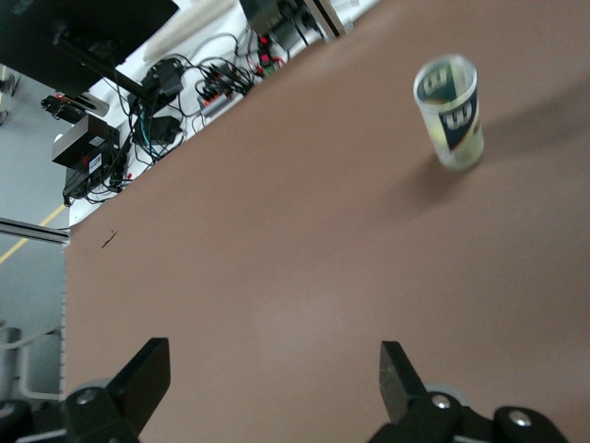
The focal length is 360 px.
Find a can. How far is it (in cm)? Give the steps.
Position in the image: (449, 110)
Edge pixels: (422, 115), (478, 110)
Apparent size = √((478 − 422)² + (115 − 110)²) = 56 px
Actual size ≈ 7.6 cm
Depth = focal length × actual size ÷ apparent size = 360 × 7.6 ÷ 56 = 48.9 cm
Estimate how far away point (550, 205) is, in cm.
53.9
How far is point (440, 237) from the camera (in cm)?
61.3
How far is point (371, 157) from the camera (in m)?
0.72
